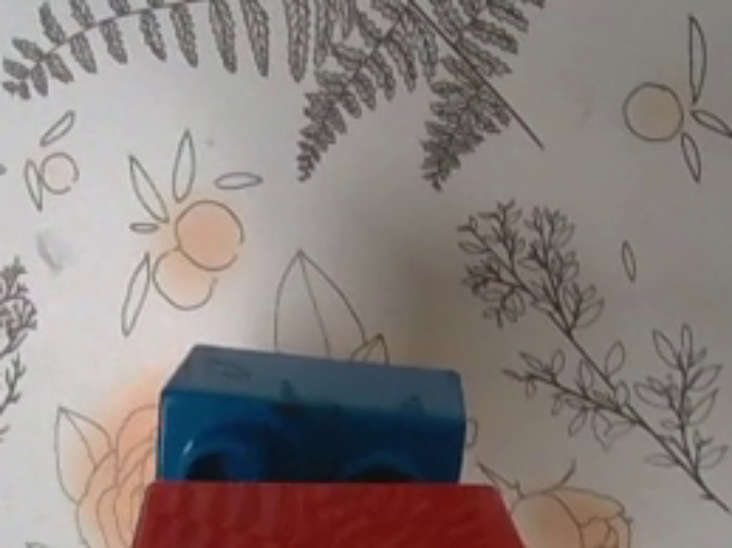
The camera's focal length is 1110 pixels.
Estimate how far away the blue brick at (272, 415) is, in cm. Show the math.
True span ≈ 3.2 cm
Opposite edges: (163, 411), (465, 424)
Span in the image = √((465 - 163)² + (424 - 411)²) = 302 px
Depth = focal length × true span / span in the image = 1110 × 3.2 / 302 = 11.8 cm
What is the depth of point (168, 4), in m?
0.159
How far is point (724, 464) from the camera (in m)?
0.168
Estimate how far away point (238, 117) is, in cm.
16.2
